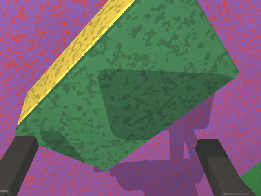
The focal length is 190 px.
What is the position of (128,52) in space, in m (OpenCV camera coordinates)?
(-0.001, -0.021, 0.090)

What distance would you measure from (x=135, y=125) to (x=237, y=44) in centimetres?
10.1

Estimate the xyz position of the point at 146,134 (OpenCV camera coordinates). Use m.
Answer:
(0.011, 0.024, 0.130)

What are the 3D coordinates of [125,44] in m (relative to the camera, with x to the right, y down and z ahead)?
(-0.002, -0.024, 0.087)

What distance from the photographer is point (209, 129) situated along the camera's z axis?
212 millimetres

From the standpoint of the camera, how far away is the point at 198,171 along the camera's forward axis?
0.872 feet

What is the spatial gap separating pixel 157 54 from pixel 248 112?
0.162m

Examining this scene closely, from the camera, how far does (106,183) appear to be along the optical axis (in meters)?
0.235

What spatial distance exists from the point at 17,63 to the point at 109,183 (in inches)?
6.95

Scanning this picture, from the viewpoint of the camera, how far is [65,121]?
107 mm

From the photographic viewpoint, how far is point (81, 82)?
94 millimetres

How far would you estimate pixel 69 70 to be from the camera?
93 mm

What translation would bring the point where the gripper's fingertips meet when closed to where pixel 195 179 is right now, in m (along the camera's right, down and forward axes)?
(0.099, 0.095, 0.188)

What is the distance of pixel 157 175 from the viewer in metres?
0.250

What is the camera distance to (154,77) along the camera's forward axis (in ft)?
0.335

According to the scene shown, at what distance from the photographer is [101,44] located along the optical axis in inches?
3.32

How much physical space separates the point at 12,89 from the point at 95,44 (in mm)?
81

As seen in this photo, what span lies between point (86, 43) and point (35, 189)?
0.190 m

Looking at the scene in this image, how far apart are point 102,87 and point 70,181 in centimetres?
16.1
